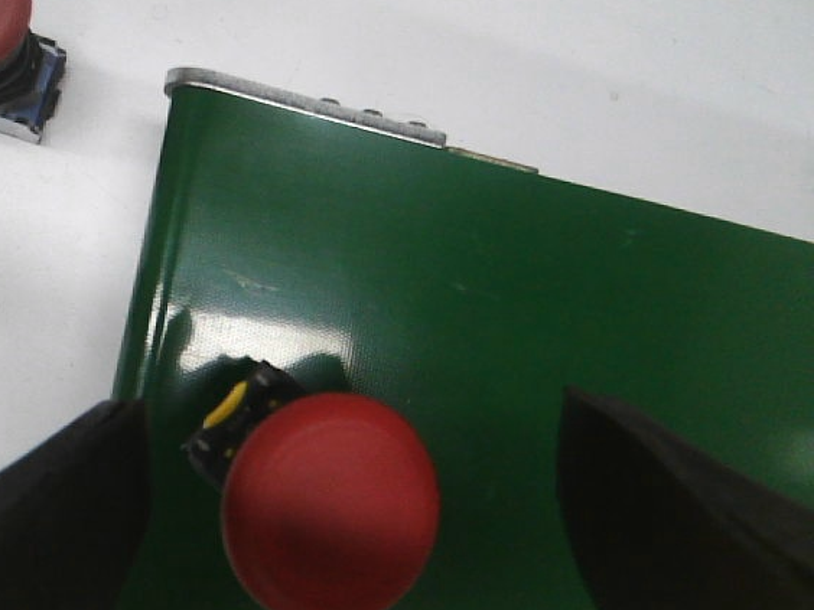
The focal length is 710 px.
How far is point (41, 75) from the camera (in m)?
0.222
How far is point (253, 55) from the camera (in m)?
0.266
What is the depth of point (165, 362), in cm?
18.5
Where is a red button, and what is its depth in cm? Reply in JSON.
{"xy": [331, 508], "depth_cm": 12.4}
